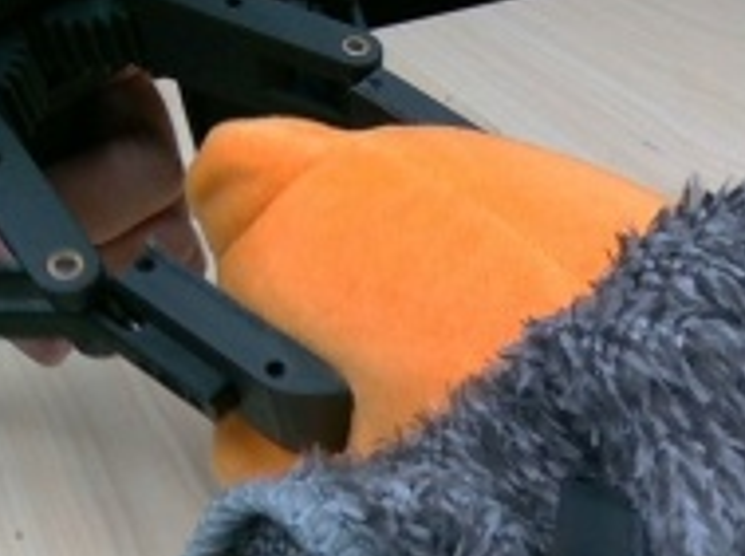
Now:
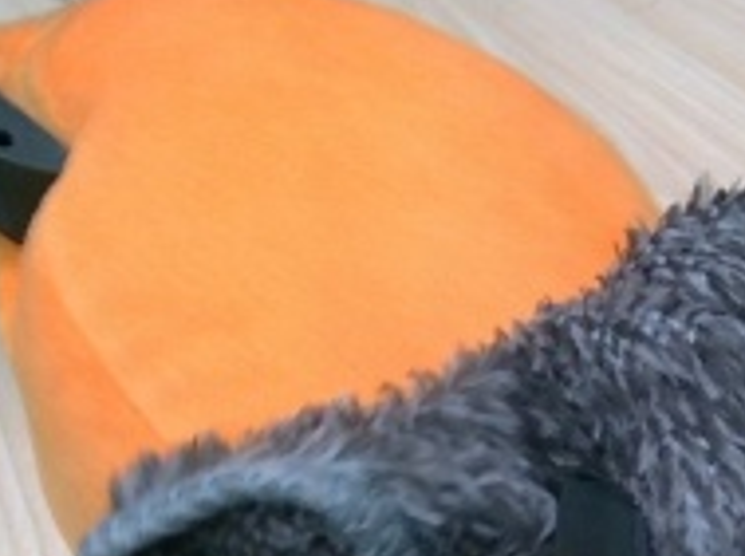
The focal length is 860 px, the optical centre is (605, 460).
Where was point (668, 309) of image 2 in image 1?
moved
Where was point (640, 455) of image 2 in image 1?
moved
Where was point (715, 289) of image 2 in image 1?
moved
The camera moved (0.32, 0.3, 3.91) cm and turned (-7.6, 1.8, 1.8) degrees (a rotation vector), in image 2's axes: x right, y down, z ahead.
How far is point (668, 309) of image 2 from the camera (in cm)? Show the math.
Match in image 1: it moved, so can't triangulate
Depth ≈ 9.1 cm
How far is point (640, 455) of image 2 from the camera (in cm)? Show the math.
Match in image 1: it moved, so can't triangulate
Depth ≈ 8.8 cm
